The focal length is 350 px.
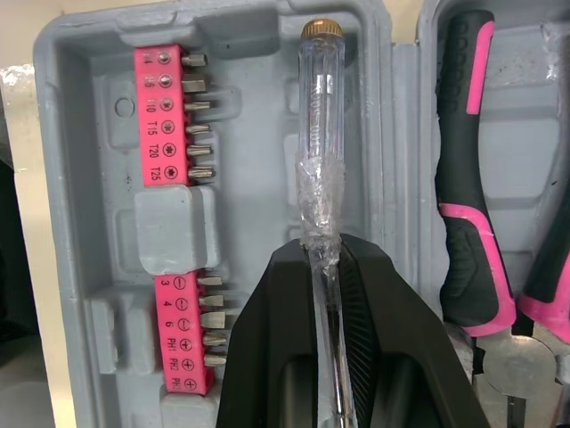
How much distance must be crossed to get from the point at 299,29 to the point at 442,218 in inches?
2.97

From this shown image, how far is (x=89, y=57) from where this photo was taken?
128 mm

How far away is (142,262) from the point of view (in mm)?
125

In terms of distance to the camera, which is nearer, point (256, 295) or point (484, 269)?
point (256, 295)

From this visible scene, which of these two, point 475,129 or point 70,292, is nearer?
point 475,129

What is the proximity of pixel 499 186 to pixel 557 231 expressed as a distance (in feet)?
0.07

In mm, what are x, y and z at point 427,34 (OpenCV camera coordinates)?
(44, -56, 106)

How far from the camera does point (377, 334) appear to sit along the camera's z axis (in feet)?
0.20

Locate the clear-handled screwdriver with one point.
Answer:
(319, 106)

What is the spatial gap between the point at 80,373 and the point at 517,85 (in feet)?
0.61

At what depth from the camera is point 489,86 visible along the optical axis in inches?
4.39

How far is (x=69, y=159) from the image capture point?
0.12 m

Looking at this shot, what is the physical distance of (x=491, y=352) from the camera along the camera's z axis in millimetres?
115

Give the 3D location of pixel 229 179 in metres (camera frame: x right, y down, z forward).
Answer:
(-0.020, -0.013, 0.127)

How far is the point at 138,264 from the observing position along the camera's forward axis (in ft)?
0.47

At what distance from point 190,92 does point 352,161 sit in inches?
2.41

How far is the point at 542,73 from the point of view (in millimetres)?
109
